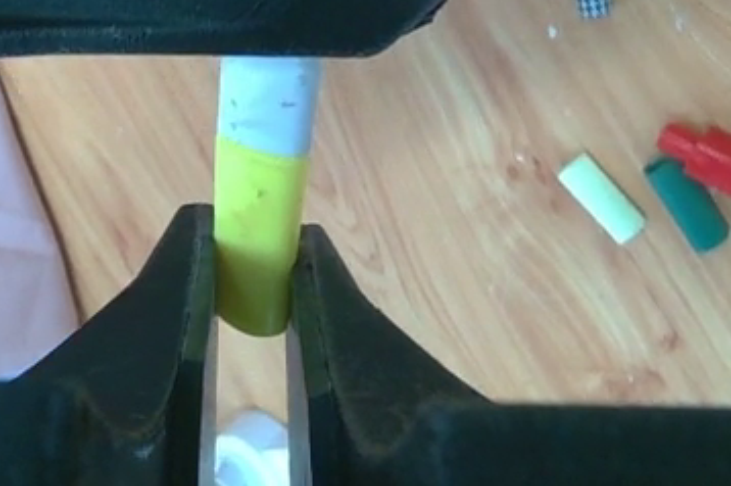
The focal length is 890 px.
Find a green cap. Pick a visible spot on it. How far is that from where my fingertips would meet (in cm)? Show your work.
Where the fingertips would meet: at (256, 235), depth ~ 14.9 cm
Green cap: at (687, 199), depth ~ 26.9 cm
Ahead = object depth - fingertip depth = 26.9 - 14.9 = 12.0 cm
Right of the fingertips ~ 13.1 cm
Down from the fingertips ~ 0.4 cm
Distance = sqrt(ahead**2 + right**2 + down**2) = sqrt(12.0**2 + 13.1**2 + 0.4**2) = 17.8 cm
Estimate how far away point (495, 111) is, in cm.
31.4
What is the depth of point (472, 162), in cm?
33.0
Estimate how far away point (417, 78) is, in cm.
33.1
